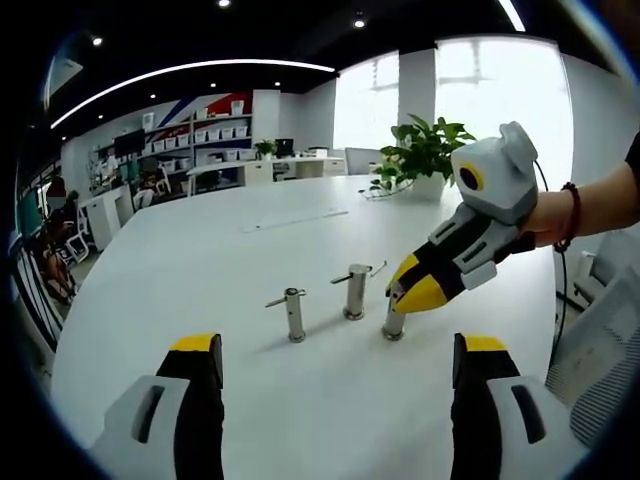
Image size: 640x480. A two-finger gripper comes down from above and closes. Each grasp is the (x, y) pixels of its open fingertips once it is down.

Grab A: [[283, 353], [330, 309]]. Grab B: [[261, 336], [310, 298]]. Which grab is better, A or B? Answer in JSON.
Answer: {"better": "B", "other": "slips"}

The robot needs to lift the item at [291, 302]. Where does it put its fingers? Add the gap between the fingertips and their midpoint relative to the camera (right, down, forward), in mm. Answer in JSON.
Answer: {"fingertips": [[258, 330], [316, 304]], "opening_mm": 65, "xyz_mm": [-42, 70, 189]}

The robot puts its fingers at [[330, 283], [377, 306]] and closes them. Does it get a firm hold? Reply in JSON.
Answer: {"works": true}

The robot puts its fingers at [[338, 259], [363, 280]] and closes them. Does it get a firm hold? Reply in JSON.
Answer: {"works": false, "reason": "finger_hits_object"}

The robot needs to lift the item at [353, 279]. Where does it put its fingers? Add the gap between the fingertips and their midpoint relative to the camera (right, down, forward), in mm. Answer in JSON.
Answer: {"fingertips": [[342, 284], [366, 301]], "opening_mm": 38, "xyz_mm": [23, 53, 225]}

